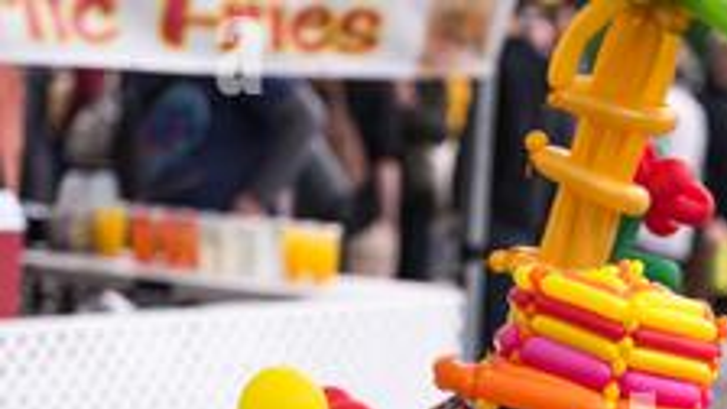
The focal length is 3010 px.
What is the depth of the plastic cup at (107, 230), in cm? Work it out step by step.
Opposite edges: (109, 205), (109, 256)
True span ≈ 16.9 cm
Apparent span = 256 − 205 = 51 px
Depth = focal length × true span ÷ apparent span = 3010 × 16.9 ÷ 51 = 997.4 cm
